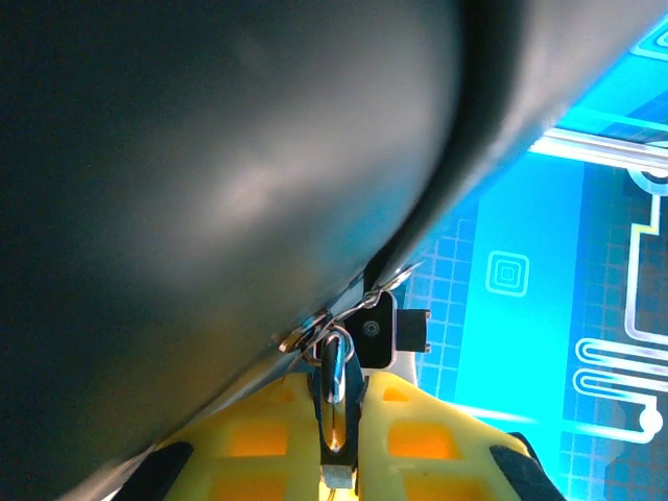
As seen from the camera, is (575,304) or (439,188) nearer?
(439,188)

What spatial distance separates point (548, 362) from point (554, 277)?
0.496ft

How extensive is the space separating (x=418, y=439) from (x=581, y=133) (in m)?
0.829

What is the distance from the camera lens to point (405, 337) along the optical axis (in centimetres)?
22.0

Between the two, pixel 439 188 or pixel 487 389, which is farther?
pixel 487 389

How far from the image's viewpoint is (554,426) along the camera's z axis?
0.684m

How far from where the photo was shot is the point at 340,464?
0.073 m

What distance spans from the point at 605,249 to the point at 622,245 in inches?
1.31

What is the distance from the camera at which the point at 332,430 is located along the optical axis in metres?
0.071

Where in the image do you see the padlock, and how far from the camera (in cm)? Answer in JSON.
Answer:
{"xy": [333, 371], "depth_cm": 7.8}

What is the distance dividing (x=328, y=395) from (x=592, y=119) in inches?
31.54

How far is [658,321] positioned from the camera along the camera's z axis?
2.348ft

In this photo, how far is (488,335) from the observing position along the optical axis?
2.320 feet

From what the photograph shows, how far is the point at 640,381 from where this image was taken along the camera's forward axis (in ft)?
2.283

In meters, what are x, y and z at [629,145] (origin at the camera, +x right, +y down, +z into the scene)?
(0.542, -0.191, 0.736)

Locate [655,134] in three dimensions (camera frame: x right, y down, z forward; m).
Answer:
(0.563, -0.202, 0.702)

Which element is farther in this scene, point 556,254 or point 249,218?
point 556,254

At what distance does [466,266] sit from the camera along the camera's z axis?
2.370 ft

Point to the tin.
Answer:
[209, 188]
